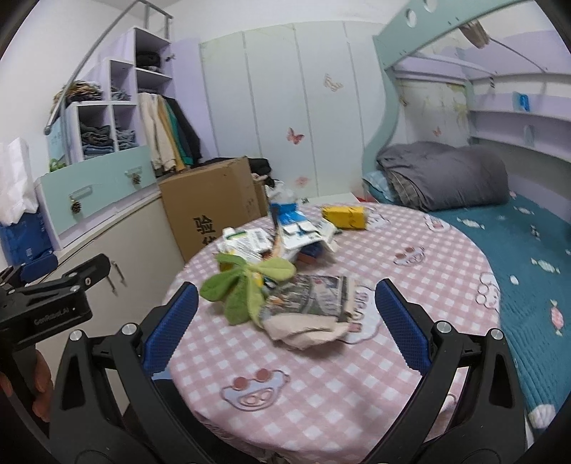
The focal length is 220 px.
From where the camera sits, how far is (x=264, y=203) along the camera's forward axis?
147.4cm

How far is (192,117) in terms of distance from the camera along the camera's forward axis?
1.450 m

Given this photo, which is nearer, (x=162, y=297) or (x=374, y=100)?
(x=162, y=297)

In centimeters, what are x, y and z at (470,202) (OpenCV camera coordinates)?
(106.1, -10.0, 93.7)

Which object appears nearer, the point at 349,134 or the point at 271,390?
the point at 271,390

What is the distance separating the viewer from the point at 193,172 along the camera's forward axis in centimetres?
101.5

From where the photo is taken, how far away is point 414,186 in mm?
1012

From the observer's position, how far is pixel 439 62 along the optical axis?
1.135 meters

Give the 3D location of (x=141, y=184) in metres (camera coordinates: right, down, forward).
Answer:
(-0.795, -0.193, 1.008)

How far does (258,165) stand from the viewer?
1486 millimetres

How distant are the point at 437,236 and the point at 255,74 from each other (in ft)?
5.321

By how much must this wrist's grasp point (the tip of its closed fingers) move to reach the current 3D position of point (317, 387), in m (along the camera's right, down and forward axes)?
(0.027, 0.121, 0.031)

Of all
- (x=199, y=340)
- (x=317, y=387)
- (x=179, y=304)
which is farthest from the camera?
(x=199, y=340)

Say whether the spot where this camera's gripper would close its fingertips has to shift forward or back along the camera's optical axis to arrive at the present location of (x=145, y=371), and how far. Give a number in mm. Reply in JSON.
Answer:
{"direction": "back", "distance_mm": 84}

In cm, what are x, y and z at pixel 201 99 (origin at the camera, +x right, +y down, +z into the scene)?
(-65.1, -91.7, 141.0)

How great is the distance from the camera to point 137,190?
0.979 metres

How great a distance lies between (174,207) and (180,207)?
40 mm

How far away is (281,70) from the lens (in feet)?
4.504

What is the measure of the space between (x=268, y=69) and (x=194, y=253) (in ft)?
4.573

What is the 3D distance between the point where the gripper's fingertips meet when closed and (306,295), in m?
0.151

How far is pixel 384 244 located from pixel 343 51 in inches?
64.11

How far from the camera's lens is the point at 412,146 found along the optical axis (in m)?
1.355

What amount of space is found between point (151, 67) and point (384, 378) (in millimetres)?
1921

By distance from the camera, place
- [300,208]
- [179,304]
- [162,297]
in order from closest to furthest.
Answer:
[179,304] → [300,208] → [162,297]

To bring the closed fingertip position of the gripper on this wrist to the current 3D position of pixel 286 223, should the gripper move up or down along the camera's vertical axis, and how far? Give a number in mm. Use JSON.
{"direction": "up", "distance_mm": 30}

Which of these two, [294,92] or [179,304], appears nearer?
[179,304]

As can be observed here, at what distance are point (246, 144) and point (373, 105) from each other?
1.029m
